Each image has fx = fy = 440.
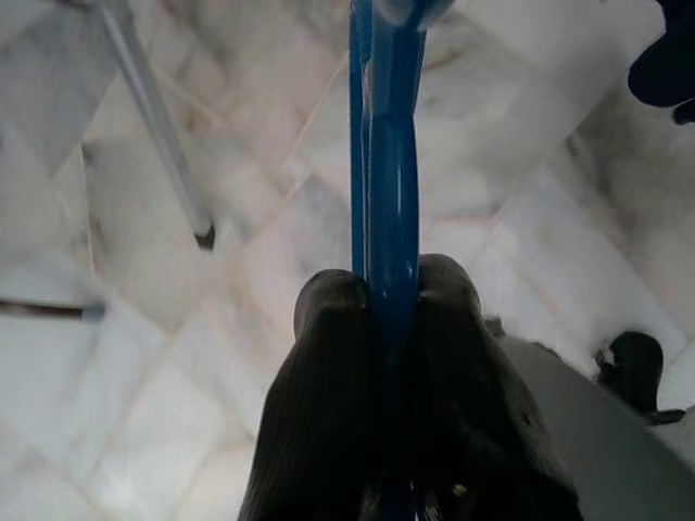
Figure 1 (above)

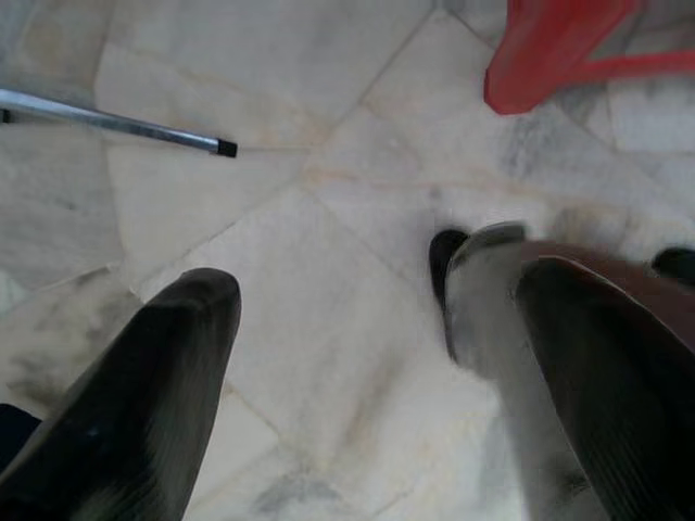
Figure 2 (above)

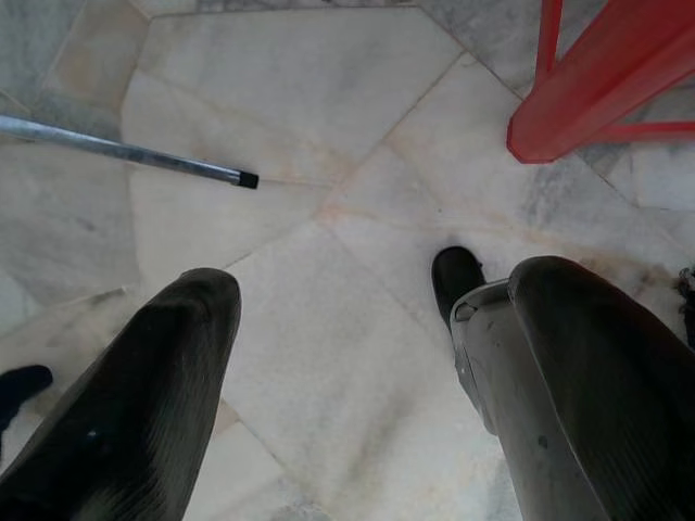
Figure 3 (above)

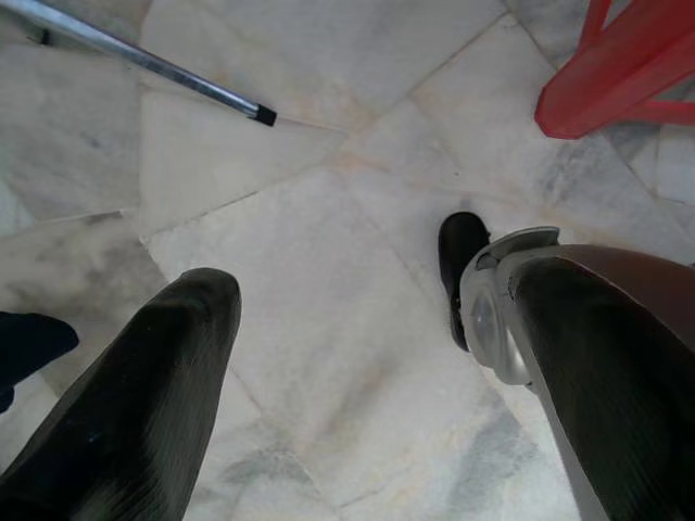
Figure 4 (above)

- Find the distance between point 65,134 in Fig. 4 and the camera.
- 68.5 centimeters
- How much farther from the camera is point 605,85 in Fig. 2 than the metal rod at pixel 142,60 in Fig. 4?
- 9.8 centimeters
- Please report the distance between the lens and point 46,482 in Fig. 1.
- 70.9 centimeters
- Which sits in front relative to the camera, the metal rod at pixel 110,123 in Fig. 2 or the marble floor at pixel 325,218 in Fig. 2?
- the metal rod
